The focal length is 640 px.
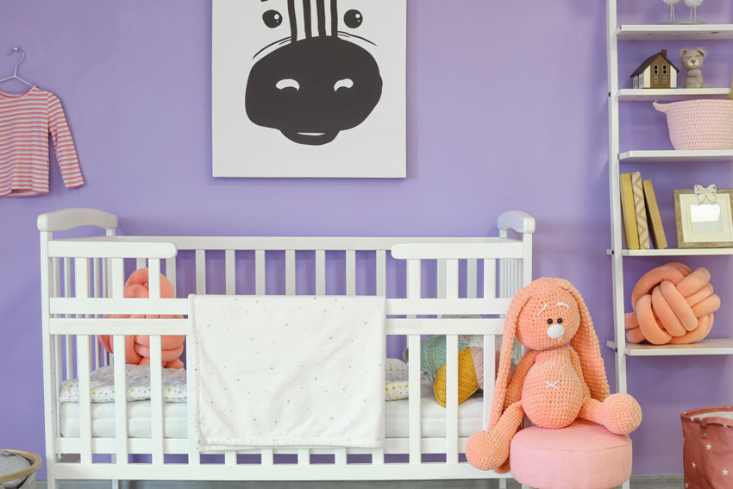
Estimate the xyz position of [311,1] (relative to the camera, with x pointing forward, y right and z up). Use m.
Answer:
(2.03, -0.17, 0.77)

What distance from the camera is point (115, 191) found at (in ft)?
6.74

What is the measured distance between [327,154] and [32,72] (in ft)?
3.17

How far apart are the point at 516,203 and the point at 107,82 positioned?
4.48 ft

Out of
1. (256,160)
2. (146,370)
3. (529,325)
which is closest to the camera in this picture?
(529,325)

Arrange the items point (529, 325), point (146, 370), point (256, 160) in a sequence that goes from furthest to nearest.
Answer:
point (256, 160)
point (146, 370)
point (529, 325)

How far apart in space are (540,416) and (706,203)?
945 millimetres

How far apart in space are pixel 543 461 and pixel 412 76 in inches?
48.8

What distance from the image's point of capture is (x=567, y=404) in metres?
1.44

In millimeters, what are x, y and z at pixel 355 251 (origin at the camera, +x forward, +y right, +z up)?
(2068, -35, -22)

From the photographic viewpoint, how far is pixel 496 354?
5.41 ft

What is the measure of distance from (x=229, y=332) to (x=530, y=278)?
73 cm

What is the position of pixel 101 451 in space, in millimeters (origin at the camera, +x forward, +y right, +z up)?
(1541, -635, -495)

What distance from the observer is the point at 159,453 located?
1.53m

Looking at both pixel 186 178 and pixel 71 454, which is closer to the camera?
pixel 71 454

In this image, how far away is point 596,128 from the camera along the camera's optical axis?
2.08 m

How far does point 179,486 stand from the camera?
2059mm

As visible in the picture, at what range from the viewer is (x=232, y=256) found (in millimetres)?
2008

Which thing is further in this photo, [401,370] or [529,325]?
[401,370]

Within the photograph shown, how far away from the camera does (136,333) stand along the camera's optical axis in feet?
4.96

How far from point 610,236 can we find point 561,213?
175 mm

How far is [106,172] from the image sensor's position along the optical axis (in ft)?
6.73

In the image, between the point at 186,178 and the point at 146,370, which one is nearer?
the point at 146,370
